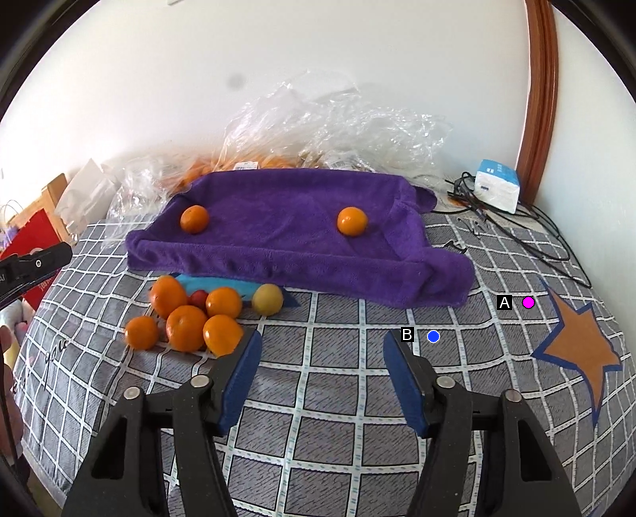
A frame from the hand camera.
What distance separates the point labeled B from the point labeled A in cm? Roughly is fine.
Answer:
14 cm
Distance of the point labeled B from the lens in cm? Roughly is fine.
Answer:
18 cm
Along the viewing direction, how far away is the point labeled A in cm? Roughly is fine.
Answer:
20 cm
